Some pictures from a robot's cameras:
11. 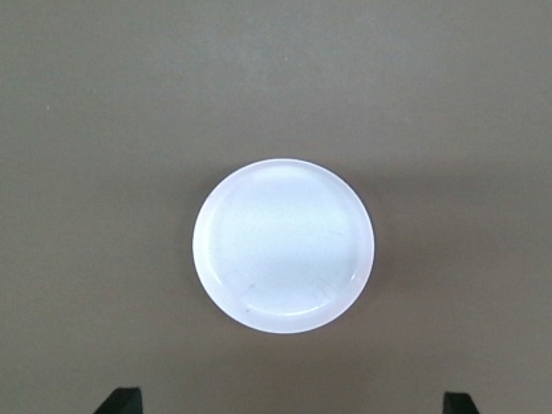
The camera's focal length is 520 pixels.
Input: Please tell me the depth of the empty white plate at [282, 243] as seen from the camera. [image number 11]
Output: 21.3 inches
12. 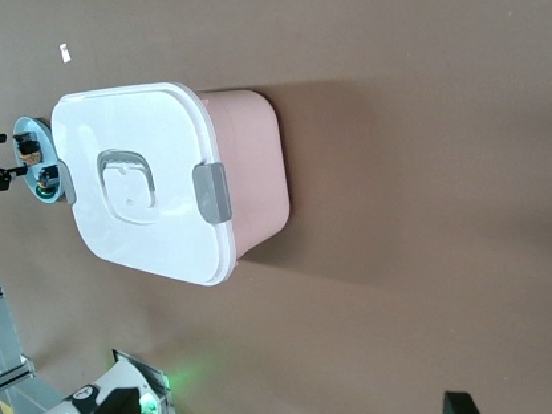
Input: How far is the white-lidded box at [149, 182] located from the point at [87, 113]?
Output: 5.3 inches
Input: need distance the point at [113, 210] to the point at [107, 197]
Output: 0.8 inches
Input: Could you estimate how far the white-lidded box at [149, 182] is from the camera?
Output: 25.3 inches
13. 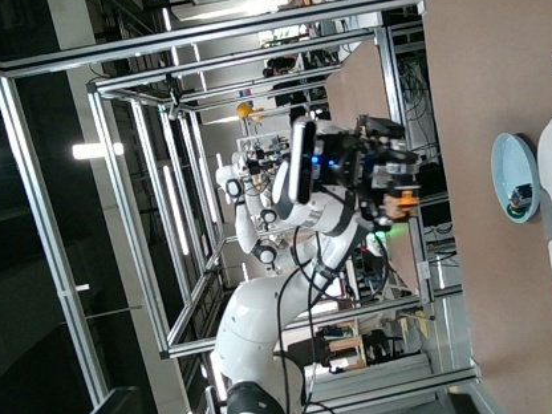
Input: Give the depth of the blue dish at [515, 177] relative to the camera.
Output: 40.0 inches
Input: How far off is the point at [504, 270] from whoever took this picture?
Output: 46.9 inches
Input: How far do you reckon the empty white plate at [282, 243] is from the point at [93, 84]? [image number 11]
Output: 9.7 inches
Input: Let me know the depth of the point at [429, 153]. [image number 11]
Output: 20.4 inches
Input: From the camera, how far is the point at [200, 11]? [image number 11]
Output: 20.1 inches
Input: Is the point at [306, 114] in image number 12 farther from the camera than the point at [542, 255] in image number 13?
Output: nope
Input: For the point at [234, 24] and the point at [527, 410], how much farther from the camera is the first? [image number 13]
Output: 11.5 inches
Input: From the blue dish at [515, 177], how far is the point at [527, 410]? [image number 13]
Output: 23.9 inches
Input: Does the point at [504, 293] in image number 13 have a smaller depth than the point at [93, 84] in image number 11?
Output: nope
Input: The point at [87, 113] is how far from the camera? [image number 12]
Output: 27.3 inches
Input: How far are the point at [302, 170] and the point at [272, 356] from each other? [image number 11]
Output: 8.3 inches
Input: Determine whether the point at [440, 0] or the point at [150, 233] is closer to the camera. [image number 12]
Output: the point at [440, 0]
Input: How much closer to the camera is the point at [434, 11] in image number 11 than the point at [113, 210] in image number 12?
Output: 9.0 inches
